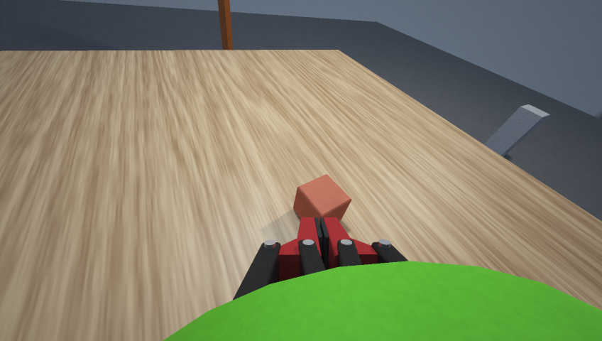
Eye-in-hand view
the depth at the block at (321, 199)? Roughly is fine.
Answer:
0.21 m
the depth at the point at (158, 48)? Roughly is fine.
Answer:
2.22 m
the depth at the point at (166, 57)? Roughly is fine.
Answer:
0.47 m
